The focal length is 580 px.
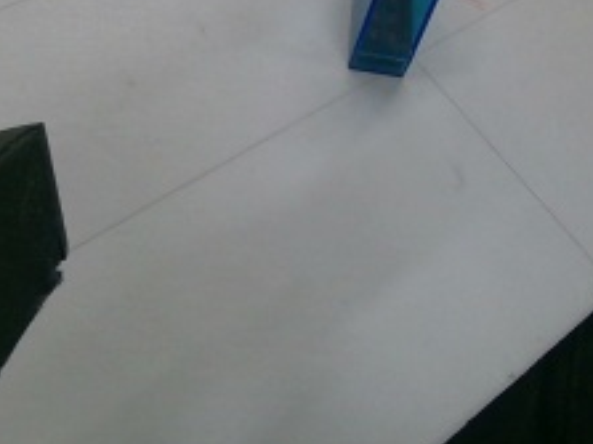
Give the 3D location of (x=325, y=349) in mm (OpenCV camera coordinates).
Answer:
(8, 37, 168)

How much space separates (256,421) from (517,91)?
14.9 centimetres

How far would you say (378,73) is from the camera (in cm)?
20.8

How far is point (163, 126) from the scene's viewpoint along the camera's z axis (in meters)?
0.19

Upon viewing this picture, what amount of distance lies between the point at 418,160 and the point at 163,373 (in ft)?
0.35

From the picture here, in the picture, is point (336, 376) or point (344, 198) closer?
point (336, 376)

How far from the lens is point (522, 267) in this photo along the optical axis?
0.613 feet

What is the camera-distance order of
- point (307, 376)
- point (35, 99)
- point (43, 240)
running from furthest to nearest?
point (35, 99) > point (307, 376) > point (43, 240)

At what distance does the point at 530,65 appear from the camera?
0.719ft

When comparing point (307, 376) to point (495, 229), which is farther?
point (495, 229)

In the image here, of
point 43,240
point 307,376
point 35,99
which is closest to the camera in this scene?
point 43,240

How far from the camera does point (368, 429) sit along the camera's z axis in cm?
16.2

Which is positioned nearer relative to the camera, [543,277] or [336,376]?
[336,376]

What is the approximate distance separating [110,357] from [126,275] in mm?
24

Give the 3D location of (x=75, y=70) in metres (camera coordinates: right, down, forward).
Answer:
(-0.074, -0.051, 0.192)

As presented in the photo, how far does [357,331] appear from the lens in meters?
0.17

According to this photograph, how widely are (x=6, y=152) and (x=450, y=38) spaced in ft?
0.60

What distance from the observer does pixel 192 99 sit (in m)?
0.19

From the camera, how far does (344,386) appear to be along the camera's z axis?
0.17 meters

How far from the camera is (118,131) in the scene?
0.19 meters

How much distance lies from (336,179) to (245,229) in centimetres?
3.5

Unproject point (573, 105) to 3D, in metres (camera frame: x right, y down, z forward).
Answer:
(0.104, -0.044, 0.215)

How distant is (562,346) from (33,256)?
15.9 centimetres
